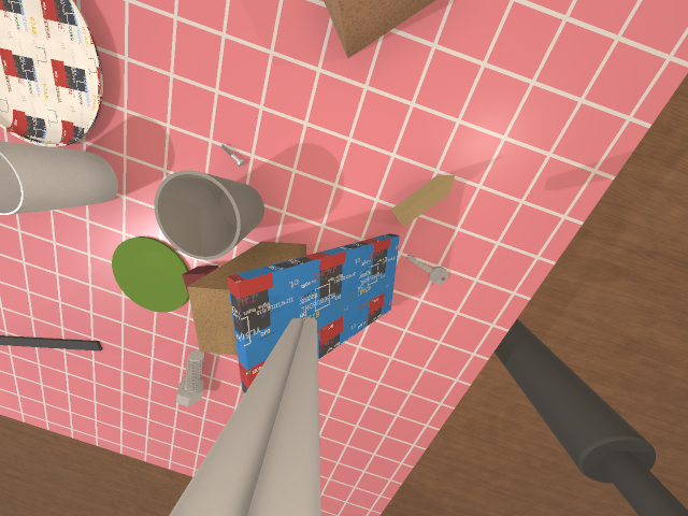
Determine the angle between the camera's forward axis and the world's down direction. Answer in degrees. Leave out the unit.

19

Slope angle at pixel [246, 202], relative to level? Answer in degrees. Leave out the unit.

81

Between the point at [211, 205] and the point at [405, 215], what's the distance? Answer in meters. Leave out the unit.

0.203

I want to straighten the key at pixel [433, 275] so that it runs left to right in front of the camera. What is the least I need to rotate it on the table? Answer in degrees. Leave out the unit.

32

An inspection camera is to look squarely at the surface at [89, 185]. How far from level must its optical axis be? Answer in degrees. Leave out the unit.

3

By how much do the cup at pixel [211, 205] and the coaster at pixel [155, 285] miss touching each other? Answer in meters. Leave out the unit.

0.081

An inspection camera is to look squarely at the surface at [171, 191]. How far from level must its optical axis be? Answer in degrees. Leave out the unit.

9

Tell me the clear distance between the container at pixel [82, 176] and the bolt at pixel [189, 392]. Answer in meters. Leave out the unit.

0.212

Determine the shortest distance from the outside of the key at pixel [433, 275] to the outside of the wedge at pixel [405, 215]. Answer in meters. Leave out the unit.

0.032

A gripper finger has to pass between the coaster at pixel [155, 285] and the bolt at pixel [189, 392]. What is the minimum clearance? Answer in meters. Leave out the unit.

0.063

